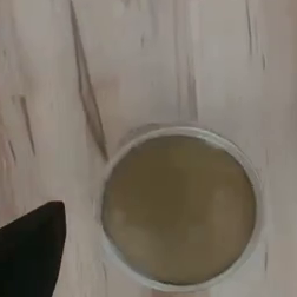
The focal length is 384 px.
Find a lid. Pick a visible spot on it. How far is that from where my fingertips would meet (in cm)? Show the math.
Where the fingertips would meet: pixel (189, 221), depth ≈ 10.9 cm
Lid: pixel (178, 207), depth ≈ 13.1 cm
Forward = object depth − fingertip depth = 13.1 − 10.9 = 2.2 cm
Right of the fingertips ≈ -0.2 cm
Down from the fingertips ≈ -0.1 cm
Distance = √(forward² + right² + down²) = √(2.2² + (-0.2)² + (-0.1)²) = 2.2 cm
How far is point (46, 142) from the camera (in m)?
0.237
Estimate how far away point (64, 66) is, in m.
0.230
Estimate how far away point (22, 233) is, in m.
0.082
